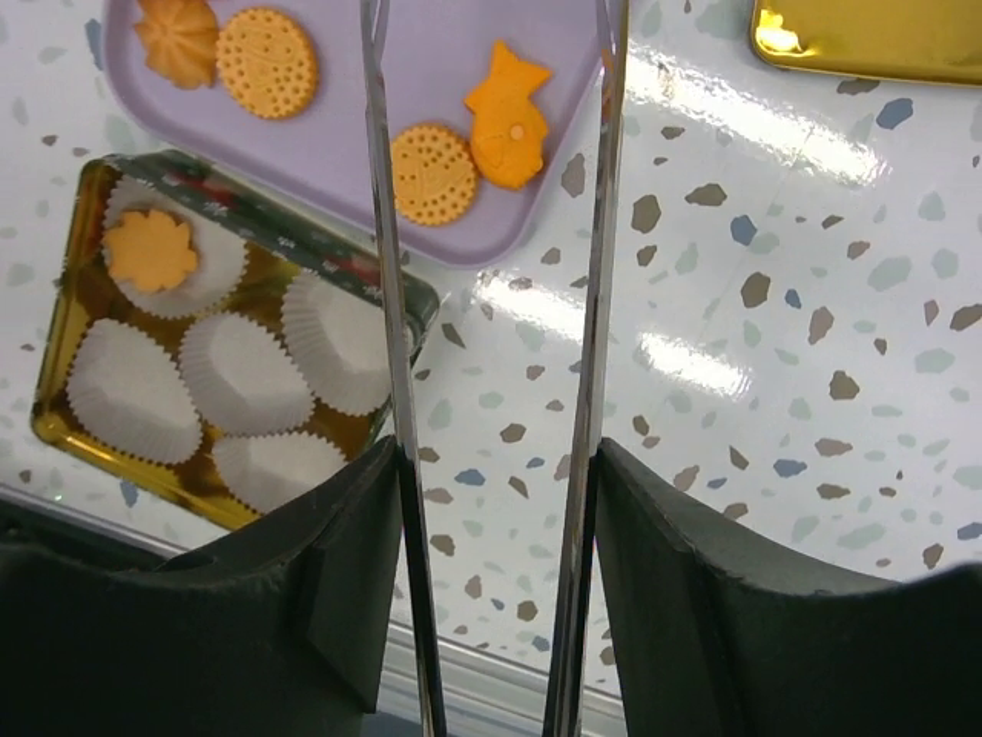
(1) Under 0.59 meters from my fingertips to the single orange flower-shaped cookie? Write 1 for yes and 0 for no.
Solution: 1
(2) How far ahead, along the approach direction, is the gold tin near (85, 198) from the gripper fingers? Give it in m.
Solution: 0.160
(3) What is the depth value of the gold lid? Give it in m.
Solution: 0.262
(4) Does reaching the gold lid mean moving the hand left or right?
Solution: right
(5) Is the gold tin leftward or rightward of the gripper?
Solution: left
